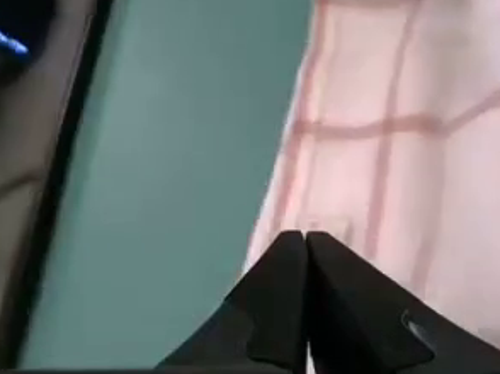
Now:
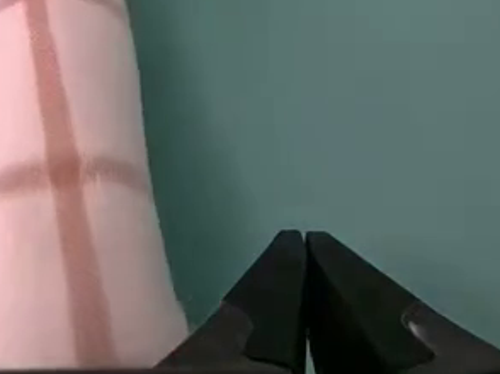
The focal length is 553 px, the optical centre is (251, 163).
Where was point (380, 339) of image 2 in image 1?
on the gripper
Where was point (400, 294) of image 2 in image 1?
on the gripper
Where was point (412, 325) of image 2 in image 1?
on the gripper
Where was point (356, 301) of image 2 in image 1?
on the gripper
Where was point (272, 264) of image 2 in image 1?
on the gripper
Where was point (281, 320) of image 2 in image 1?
on the gripper
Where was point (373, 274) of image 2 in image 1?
on the gripper
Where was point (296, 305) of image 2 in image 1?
on the gripper
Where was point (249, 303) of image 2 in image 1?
on the gripper
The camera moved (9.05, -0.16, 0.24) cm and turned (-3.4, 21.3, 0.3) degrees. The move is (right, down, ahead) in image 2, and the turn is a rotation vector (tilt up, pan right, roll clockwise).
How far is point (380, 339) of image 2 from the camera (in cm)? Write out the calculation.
Match in image 1: it moves with the camera, so can't triangulate
Estimated depth ≈ 6.5 cm
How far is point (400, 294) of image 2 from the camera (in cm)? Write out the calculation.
Match in image 1: it moves with the camera, so can't triangulate
Estimated depth ≈ 7.8 cm
